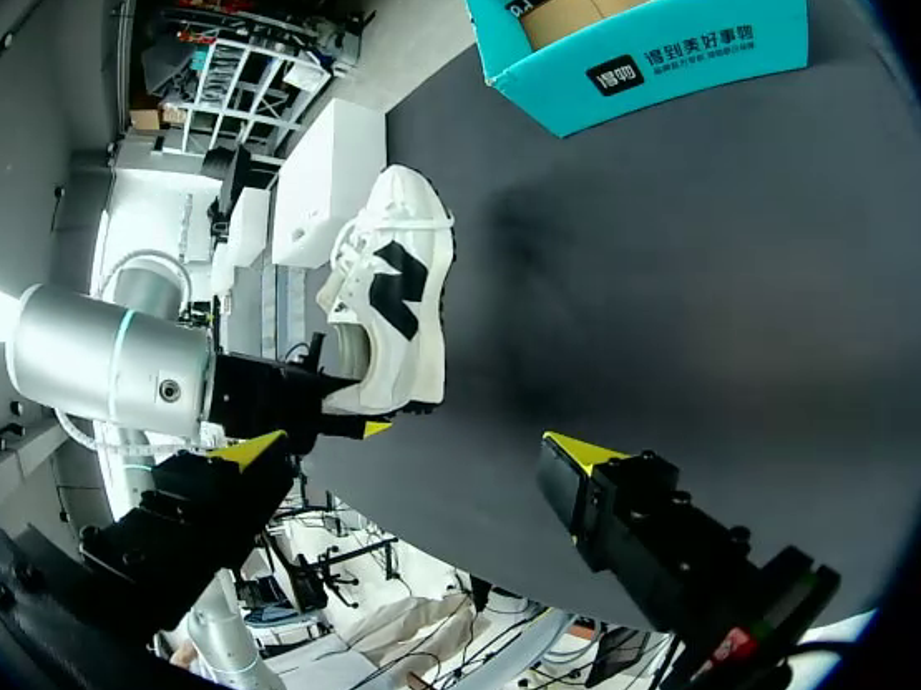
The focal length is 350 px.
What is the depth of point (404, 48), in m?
2.11
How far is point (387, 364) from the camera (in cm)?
33.4
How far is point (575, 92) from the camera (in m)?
0.31
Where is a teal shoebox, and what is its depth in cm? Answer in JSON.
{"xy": [575, 70], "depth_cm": 27.1}
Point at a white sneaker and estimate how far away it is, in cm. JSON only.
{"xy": [394, 252], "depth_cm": 35.4}
